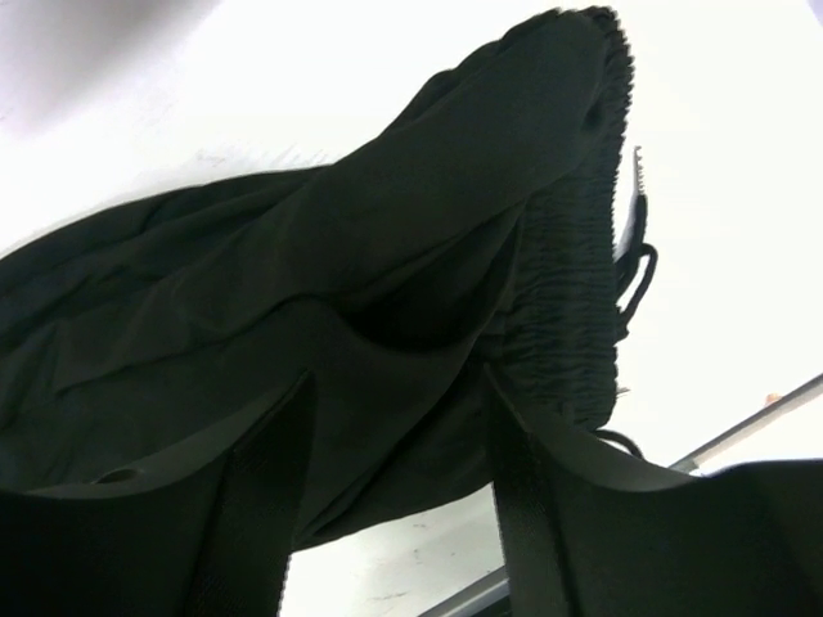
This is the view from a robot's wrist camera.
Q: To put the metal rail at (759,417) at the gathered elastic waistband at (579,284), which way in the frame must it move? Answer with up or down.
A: up
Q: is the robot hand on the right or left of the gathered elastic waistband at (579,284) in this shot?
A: left
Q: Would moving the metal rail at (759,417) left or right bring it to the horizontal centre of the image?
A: left
